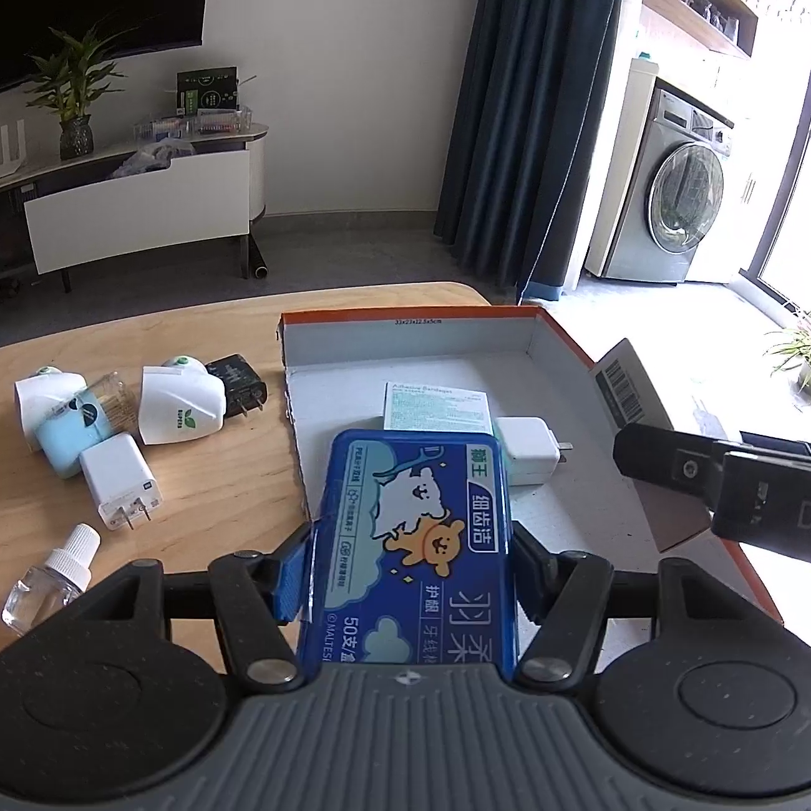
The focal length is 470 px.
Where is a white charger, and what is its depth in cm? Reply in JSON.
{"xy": [529, 450], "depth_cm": 27.7}
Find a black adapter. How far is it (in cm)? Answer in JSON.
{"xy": [239, 384], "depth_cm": 30.4}
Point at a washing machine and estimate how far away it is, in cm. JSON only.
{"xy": [675, 199], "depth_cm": 139.3}
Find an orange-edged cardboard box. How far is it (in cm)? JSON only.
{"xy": [413, 315], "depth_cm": 35.9}
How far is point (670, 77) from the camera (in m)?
1.046
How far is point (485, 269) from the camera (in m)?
1.384
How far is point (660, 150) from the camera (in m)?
1.232
